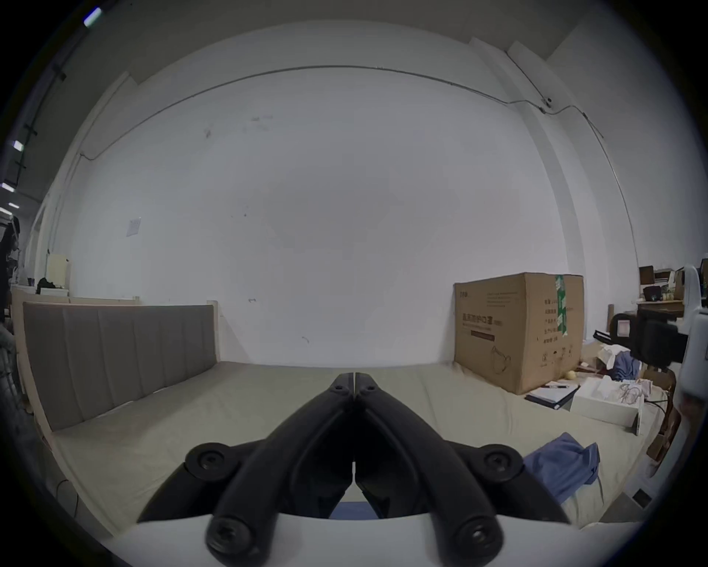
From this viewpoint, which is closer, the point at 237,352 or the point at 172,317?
the point at 172,317

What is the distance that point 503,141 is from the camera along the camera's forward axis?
4.701 ft

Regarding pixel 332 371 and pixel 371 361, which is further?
pixel 371 361

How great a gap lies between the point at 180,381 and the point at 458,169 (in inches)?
86.79

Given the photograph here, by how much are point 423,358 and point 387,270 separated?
1.955ft

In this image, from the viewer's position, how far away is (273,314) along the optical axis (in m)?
1.181

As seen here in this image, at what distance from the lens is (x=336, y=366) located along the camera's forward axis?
46.35 inches

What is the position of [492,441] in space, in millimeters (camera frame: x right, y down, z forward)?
(375, 427, 380)

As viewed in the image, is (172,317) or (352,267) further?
(352,267)

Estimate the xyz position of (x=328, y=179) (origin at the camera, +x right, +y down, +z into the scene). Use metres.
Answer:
(-0.175, -0.692, 1.268)

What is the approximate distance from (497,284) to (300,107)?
6.330 ft

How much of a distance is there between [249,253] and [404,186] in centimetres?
110.5

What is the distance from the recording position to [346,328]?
1200 millimetres

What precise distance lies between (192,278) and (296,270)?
2.526 ft

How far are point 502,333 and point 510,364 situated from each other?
14.7 cm

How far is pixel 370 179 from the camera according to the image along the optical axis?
1.285 metres

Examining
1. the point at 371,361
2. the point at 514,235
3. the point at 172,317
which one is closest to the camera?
the point at 172,317

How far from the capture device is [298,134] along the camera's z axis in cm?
128.8

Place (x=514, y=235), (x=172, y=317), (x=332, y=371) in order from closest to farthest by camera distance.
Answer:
1. (x=172, y=317)
2. (x=332, y=371)
3. (x=514, y=235)

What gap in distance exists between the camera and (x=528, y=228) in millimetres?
1356

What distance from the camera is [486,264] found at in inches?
50.86

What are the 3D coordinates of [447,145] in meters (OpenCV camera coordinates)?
(0.763, -1.138, 1.360)

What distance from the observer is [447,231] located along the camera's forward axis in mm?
1290
